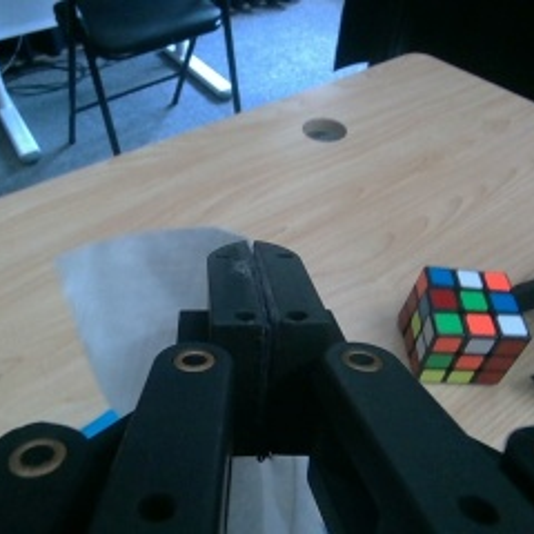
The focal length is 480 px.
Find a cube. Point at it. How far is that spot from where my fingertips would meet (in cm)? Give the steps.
Where the fingertips would meet: at (245, 299), depth: about 11.4 cm
Cube: at (461, 323), depth: about 29.6 cm
Forward = object depth - fingertip depth = 29.6 - 11.4 = 18.2 cm
Right of the fingertips: about 14.9 cm
Down from the fingertips: about 2.7 cm
Straight-line distance = sqrt(forward^2 + right^2 + down^2) = sqrt(18.2^2 + 14.9^2 + 2.7^2) = 23.7 cm
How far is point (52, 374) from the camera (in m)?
0.34
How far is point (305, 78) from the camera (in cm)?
186.7
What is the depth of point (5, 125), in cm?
166.5
